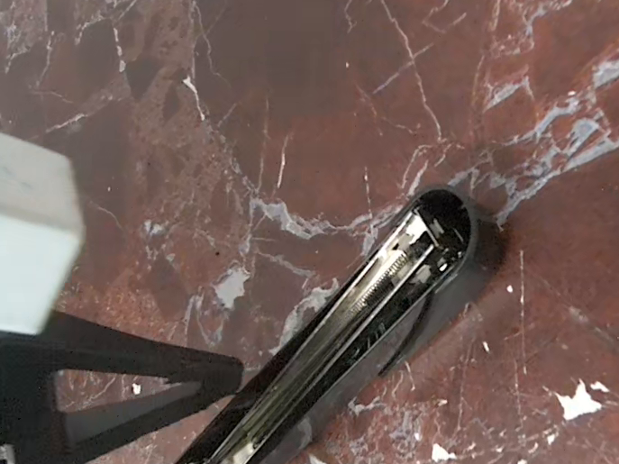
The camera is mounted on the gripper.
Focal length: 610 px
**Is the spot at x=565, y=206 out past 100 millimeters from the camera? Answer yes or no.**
yes

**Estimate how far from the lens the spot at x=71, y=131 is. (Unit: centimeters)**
38.8

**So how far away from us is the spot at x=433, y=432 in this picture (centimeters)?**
19.3

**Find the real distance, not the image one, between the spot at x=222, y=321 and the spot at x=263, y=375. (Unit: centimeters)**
6.6

